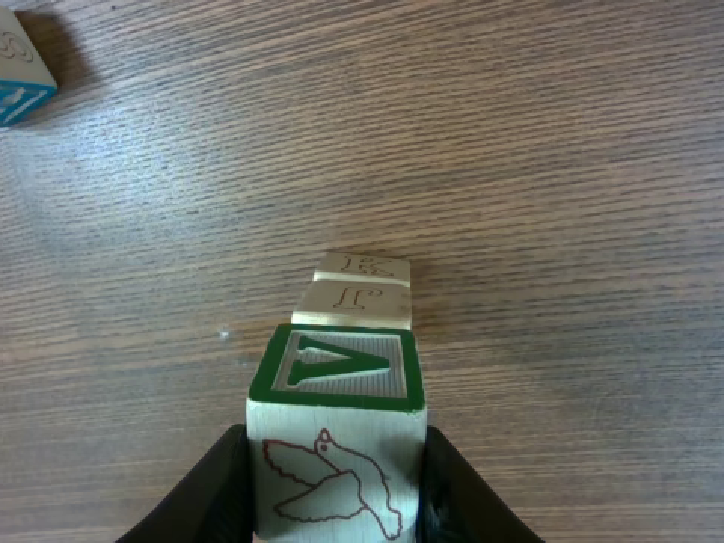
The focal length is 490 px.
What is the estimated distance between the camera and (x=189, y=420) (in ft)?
0.682

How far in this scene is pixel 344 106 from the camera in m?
0.168

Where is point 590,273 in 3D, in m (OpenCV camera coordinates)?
(0.080, 0.001, 0.176)

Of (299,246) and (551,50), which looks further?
(299,246)

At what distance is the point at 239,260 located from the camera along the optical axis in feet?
0.612

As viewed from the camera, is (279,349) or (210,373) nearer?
(279,349)

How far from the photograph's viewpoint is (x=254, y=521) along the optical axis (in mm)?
88

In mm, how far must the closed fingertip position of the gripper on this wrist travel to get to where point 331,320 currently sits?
32

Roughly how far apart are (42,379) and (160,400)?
2.20 inches

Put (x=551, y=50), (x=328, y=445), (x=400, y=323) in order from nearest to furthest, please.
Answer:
(x=328, y=445) → (x=400, y=323) → (x=551, y=50)

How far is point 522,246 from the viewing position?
17.6cm

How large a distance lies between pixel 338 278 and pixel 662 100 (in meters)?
0.118

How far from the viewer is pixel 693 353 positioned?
0.592 ft

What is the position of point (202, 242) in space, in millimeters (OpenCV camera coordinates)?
(-61, -11, 186)

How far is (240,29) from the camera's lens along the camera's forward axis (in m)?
0.165

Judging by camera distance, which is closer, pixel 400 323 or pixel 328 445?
pixel 328 445

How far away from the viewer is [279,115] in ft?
0.562

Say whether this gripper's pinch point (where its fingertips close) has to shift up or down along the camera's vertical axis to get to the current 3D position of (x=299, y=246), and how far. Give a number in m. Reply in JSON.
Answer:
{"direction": "up", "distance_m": 0.044}

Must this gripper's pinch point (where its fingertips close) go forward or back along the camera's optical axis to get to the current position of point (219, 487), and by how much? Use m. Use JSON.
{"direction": "back", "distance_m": 0.027}

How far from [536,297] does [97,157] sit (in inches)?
6.78

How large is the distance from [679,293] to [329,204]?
0.126m

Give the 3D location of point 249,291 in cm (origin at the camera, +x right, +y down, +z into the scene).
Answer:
(-4.4, 0.8, 19.0)

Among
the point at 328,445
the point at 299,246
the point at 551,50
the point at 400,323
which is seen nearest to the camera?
the point at 328,445

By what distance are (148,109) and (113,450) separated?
0.496ft

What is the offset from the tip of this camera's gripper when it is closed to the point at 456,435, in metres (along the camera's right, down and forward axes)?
(0.043, 0.031, 0.103)

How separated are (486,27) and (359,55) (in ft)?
0.136

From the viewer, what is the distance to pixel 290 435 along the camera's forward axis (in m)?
0.084
